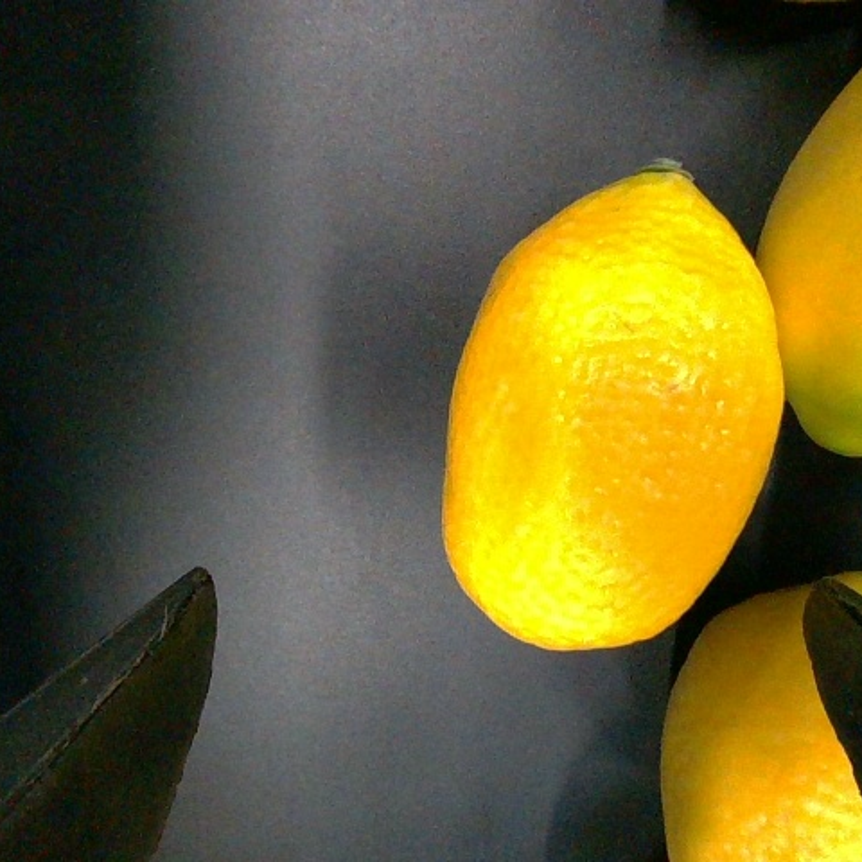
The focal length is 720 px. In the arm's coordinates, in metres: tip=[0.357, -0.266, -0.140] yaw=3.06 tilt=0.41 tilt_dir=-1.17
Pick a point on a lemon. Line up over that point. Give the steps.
Lemon: at (615, 413)
Going straight down, the gripper lands at: (515, 575)
Gap right in the image ≈ 0.013 m
Gap up in the image ≈ 0.026 m
Image right, in the arm's axes = (cos(yaw), sin(yaw)) = (cos(3.06), sin(3.06)) = (-0.997, 0.082)
Image up, in the arm's axes = (-sin(yaw), cos(yaw)) = (-0.082, -0.997)
Move = gap right × image right + gap up × image up = 0.013 × (-0.997, 0.082) + 0.026 × (-0.082, -0.997) = (-0.015, -0.025) m
New position = tip + move = (0.357, -0.266) + (-0.015, -0.025) = (0.342, -0.291) m
Length of the move = √((-0.015)² + (-0.025)²) = 0.029 m
Lined up before moving (within 0.02 m)? 0.029 ≥ 0.02, so no
